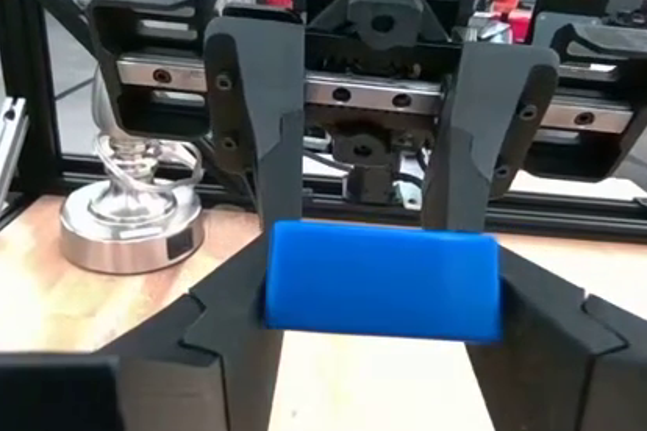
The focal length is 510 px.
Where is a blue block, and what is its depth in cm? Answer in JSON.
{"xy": [363, 280], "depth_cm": 7.5}
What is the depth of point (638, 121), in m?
0.165
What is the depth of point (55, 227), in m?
0.474
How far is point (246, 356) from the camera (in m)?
0.068
